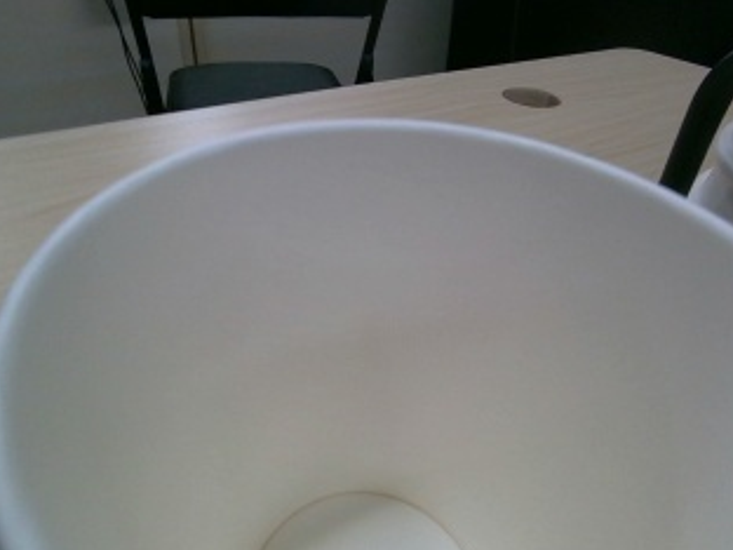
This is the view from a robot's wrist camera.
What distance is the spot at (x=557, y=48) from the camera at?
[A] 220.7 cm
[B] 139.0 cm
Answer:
[B]
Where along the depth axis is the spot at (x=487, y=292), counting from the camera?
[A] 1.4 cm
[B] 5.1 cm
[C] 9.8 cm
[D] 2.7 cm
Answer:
[C]
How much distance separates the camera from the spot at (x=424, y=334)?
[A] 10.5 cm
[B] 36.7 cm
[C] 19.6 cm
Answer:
[A]
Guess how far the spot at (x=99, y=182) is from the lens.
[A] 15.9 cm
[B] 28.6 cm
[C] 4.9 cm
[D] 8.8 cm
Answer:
[B]
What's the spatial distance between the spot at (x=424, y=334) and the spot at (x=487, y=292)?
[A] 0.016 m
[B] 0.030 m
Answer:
[A]
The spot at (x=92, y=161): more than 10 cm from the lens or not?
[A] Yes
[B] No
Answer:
[A]
